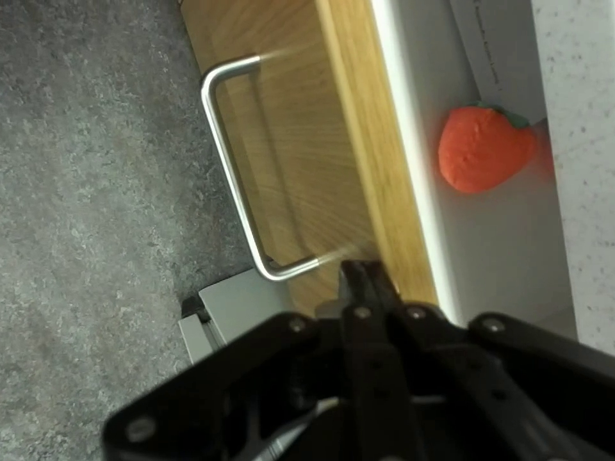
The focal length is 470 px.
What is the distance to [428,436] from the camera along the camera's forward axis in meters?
0.088

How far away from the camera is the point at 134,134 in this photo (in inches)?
35.80

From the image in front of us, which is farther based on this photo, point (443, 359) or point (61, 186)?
point (61, 186)

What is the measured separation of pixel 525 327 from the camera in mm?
123

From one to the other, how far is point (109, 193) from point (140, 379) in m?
0.405

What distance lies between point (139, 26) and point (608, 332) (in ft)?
3.040

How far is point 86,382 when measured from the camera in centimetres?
94.8

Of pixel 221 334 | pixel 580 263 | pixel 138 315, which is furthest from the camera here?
pixel 138 315

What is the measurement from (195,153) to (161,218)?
15.2cm

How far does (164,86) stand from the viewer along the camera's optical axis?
36.03 inches

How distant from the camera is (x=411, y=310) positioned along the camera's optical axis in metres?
0.131

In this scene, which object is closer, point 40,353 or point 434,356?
point 434,356

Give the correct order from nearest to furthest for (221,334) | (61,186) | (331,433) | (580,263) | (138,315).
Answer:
(331,433) → (580,263) → (221,334) → (61,186) → (138,315)

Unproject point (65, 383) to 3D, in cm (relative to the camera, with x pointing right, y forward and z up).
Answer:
(-49.8, 93.4, -31.5)

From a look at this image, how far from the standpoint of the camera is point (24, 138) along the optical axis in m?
0.841

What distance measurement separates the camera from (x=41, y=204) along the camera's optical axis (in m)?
0.870

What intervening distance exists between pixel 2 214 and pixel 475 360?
0.966 m

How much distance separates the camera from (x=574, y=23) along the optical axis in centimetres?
15.5

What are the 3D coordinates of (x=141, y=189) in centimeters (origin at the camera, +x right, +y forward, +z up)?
(-33.5, 92.9, 8.2)

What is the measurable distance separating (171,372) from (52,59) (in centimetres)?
67.4

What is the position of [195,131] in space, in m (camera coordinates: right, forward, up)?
(-0.230, 0.951, 0.203)

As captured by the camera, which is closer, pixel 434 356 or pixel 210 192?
pixel 434 356
